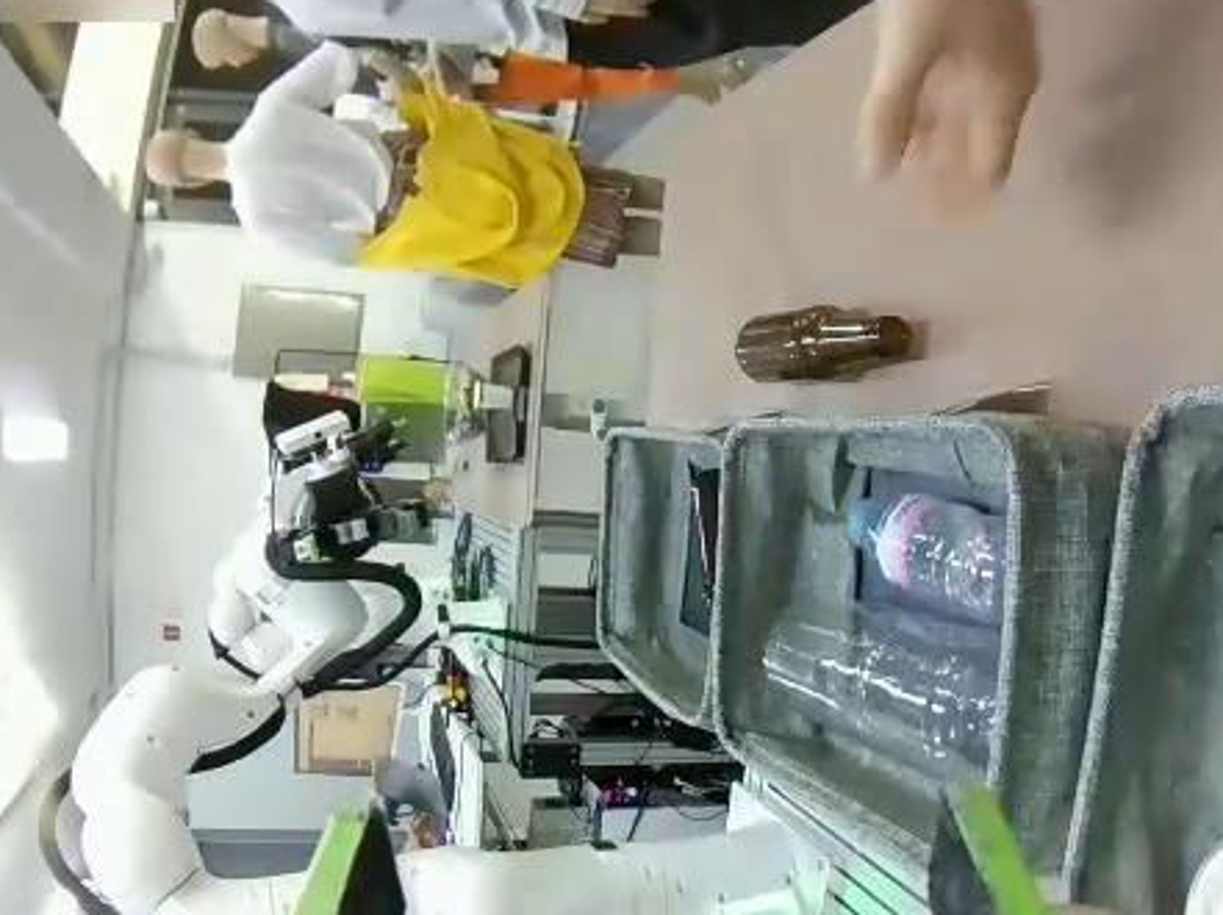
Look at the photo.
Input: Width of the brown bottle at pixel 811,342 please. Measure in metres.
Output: 0.051 metres.
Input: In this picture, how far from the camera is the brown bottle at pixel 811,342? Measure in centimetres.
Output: 67.3 centimetres.
